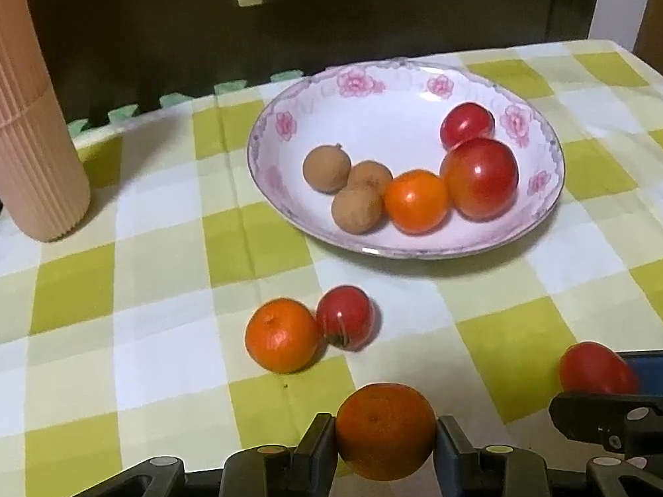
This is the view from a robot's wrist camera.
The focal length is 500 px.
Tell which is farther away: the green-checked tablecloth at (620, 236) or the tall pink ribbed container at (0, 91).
green-checked tablecloth
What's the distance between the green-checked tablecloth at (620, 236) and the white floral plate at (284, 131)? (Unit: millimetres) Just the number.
215
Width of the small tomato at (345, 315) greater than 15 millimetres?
Yes.
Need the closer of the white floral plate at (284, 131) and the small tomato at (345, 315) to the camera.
small tomato
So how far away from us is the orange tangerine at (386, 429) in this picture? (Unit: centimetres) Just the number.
14.1
